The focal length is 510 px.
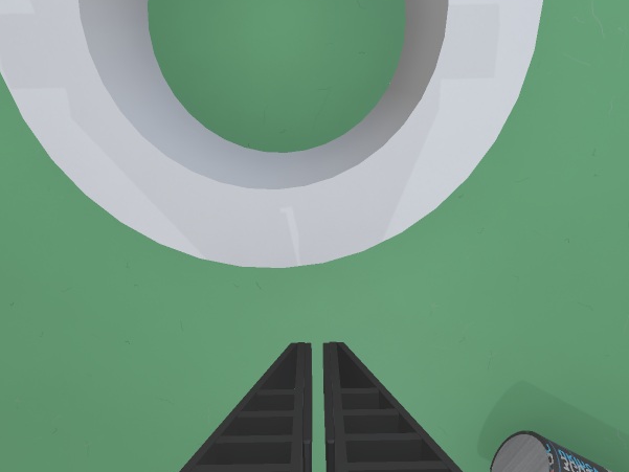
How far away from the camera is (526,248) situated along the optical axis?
17.5cm

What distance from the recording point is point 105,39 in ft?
0.382

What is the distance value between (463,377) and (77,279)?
14.4cm

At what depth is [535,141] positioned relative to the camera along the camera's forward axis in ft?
0.533

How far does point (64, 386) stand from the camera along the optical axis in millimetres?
191

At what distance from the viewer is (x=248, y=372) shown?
190 millimetres

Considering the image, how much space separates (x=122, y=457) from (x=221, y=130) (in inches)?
5.38

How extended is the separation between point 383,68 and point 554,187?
0.228ft

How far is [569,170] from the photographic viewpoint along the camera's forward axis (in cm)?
16.6

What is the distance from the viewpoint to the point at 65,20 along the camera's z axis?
0.105 m

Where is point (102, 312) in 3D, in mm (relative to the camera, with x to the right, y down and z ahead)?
(-75, 27, 181)

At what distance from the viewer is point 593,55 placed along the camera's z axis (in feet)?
0.505

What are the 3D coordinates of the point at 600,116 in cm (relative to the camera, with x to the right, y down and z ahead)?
(9.1, -3.8, 16.0)

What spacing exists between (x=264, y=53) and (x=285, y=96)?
1.4 centimetres

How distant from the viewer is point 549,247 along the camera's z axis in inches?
6.88

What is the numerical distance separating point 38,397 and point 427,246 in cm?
15.5

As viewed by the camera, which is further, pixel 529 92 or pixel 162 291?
pixel 162 291

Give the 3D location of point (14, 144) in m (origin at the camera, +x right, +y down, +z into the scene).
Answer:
(-0.095, -0.029, 0.161)

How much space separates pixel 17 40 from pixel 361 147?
0.079 metres
